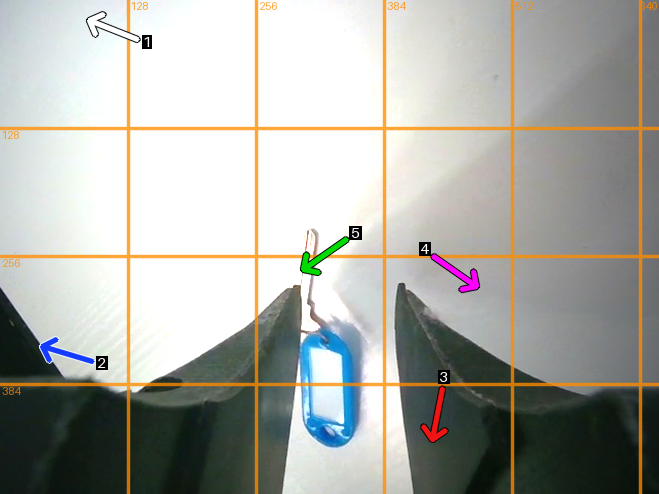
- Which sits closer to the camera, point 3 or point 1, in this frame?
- Point 3.
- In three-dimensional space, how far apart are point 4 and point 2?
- 208mm.
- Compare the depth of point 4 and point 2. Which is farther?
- Point 2.
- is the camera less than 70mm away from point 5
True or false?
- False.
